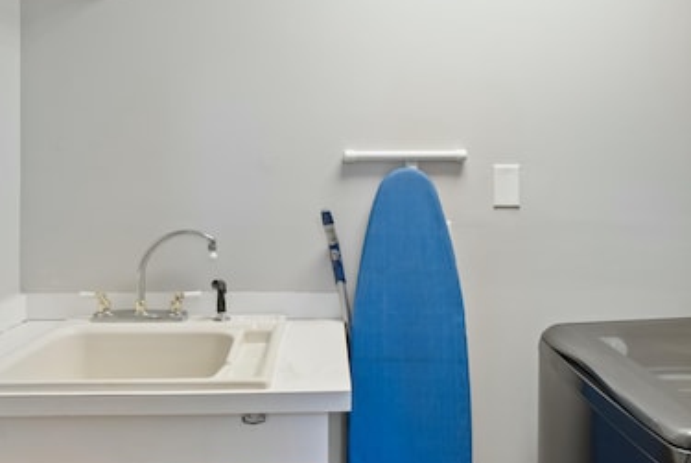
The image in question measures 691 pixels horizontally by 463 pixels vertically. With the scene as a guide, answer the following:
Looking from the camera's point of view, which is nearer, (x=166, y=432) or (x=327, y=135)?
(x=166, y=432)

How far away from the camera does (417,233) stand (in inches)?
76.1

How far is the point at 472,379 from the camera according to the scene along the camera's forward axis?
2024mm

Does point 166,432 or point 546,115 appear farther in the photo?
point 546,115

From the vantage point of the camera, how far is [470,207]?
1991 mm

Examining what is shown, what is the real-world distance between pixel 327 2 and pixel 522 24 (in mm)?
572

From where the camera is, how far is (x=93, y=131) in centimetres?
196

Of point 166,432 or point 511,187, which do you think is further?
point 511,187

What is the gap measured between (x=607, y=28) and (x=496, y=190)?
1.88 ft

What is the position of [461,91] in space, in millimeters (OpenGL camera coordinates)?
(338, 409, -1966)

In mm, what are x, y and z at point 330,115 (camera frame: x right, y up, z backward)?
(-43, 339, -1965)

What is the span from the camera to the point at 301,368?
151cm

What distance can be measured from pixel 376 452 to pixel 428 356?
11.4 inches

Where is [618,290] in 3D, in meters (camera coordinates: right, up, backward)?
(0.80, -0.17, -2.03)

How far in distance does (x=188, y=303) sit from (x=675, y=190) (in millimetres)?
1458

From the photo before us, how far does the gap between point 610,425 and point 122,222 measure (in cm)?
138

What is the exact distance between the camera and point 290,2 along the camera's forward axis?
1.94 meters

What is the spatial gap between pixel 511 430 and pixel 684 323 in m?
0.58

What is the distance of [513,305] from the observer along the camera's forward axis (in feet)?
6.63

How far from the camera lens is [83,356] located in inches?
72.4

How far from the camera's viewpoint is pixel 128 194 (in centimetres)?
197
